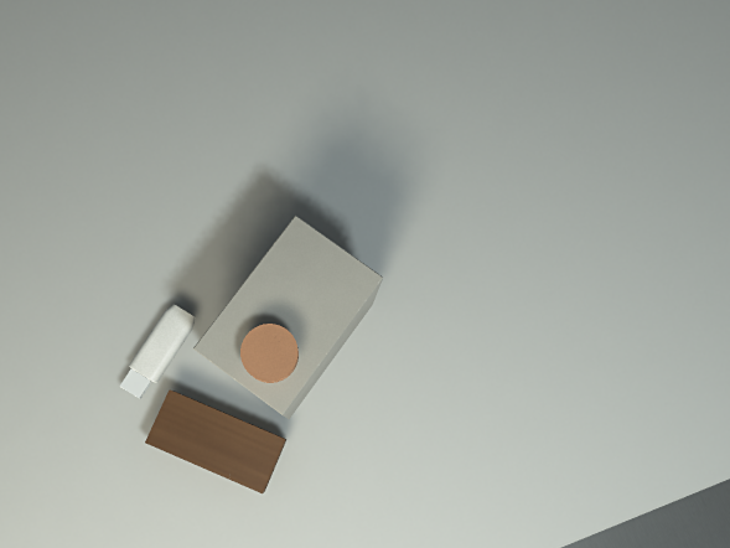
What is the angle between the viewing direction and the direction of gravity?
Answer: 13°.
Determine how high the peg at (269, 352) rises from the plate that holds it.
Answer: 1.1 cm.
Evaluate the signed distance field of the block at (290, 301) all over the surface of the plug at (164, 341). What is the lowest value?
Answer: 2.1 cm.
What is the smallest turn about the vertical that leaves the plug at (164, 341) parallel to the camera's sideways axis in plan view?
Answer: 59°.
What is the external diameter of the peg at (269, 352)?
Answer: 2.6 cm.
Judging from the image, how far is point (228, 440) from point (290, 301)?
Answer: 9.2 cm.
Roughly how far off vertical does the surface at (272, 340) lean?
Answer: 90°.
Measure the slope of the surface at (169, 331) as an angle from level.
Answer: 0°.
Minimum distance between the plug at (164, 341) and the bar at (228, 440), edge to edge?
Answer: 1.0 cm.
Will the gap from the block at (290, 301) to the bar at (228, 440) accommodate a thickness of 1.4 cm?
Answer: No.
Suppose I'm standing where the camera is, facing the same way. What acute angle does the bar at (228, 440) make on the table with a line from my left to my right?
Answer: 22°.
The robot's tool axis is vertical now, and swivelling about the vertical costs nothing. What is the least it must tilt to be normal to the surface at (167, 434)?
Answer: 0°.
